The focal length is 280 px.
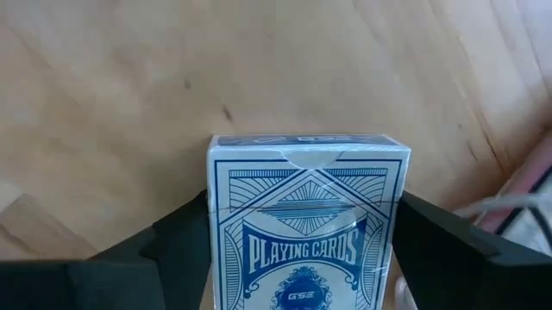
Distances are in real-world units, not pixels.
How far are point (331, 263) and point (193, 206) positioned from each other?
48 millimetres

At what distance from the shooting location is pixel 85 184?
85mm

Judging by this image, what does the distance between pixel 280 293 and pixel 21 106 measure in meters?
0.094

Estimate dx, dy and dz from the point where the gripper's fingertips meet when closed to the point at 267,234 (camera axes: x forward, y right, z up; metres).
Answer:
(-0.025, -0.013, -0.005)

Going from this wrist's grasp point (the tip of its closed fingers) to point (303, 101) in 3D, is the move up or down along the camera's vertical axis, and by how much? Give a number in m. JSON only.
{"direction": "up", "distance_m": 0.036}

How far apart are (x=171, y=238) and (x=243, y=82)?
47mm

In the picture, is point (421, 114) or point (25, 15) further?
point (421, 114)

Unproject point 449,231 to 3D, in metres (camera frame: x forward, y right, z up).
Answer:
(0.071, 0.044, -0.019)

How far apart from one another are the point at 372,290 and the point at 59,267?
9.2 centimetres

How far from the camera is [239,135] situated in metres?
0.089

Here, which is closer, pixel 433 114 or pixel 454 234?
pixel 454 234

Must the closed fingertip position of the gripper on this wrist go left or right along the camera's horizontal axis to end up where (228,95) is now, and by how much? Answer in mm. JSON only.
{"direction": "left", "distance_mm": 25}

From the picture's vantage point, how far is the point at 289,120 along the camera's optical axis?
0.089 meters

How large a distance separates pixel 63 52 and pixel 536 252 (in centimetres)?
12.4

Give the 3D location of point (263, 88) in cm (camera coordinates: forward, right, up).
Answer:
(8.4, -0.4, 2.0)

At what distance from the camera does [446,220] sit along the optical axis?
3.04 inches

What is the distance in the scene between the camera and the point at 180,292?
0.238 ft

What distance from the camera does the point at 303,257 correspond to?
0.088m

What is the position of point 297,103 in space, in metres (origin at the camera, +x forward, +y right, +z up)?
(0.088, 0.006, 0.016)

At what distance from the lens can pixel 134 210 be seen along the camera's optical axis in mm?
91

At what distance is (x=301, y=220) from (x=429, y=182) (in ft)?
0.194

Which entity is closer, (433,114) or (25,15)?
(25,15)

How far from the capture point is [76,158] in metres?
0.082

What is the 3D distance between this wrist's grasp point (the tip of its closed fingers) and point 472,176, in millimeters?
69

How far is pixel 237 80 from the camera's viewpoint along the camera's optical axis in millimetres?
82
